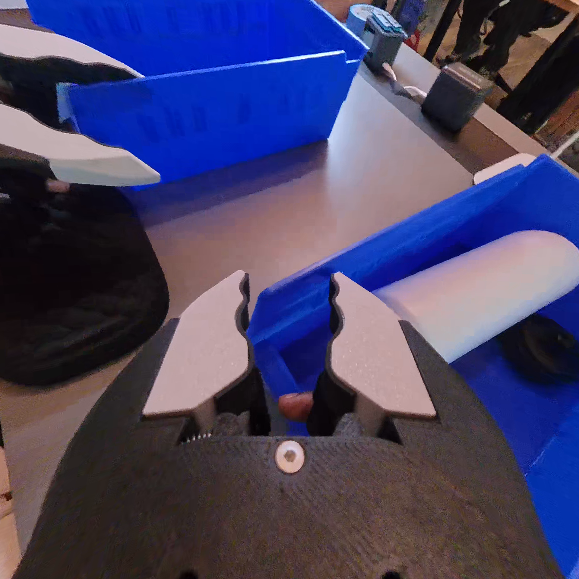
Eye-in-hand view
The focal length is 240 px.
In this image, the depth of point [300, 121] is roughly 0.291 meters.
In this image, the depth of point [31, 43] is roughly 0.153 meters.
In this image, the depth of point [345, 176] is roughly 0.318 meters.
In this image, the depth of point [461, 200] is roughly 0.179 meters.
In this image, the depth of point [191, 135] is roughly 0.239 meters.
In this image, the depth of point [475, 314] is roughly 0.168 meters.
